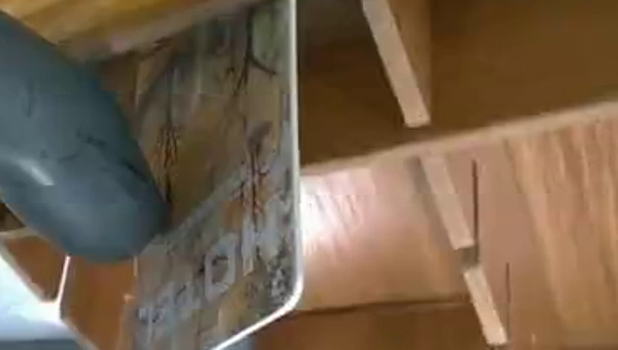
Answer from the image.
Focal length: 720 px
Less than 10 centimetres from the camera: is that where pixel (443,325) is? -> No.
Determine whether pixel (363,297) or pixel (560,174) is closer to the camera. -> Pixel (560,174).
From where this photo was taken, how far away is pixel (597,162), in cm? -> 18 centimetres.
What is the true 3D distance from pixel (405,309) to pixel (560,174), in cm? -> 7 centimetres.
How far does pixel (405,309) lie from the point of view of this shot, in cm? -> 24 centimetres.
